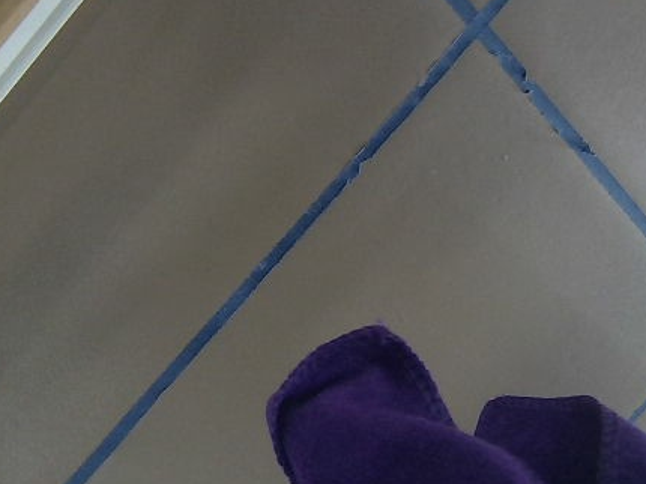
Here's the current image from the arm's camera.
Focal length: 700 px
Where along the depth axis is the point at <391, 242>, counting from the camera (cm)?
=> 43.9 centimetres
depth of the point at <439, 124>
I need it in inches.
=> 16.2 inches
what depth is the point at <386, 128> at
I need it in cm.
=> 40.1 centimetres
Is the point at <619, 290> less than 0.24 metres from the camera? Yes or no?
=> no
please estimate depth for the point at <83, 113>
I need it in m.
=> 0.339 metres
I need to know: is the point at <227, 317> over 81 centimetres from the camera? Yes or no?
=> no
